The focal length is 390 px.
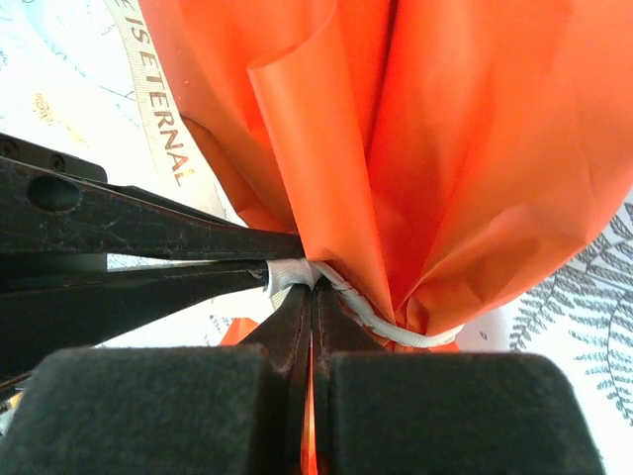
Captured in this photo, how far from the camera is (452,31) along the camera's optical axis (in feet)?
0.331

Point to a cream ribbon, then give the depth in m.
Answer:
(381, 328), 0.121 m

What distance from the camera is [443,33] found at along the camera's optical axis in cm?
10.2

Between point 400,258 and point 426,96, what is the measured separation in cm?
5.1

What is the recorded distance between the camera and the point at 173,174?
0.541 ft

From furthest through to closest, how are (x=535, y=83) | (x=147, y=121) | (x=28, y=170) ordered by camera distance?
(x=147, y=121) > (x=535, y=83) > (x=28, y=170)

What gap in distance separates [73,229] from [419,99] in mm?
94

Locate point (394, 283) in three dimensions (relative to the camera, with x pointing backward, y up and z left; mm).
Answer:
(-128, -16, -25)

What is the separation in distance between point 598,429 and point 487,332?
1.96 inches

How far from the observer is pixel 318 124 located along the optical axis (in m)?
0.095

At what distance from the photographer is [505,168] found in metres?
0.104

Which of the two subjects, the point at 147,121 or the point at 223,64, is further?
the point at 147,121

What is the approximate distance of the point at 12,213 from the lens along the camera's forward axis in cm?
7.4

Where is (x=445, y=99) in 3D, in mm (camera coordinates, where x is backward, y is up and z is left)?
(-108, 38, -35)

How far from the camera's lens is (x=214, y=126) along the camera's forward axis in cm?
12.8

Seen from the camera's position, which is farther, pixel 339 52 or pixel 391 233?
pixel 391 233

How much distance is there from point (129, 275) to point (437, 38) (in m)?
0.100

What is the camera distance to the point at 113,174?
0.247 metres
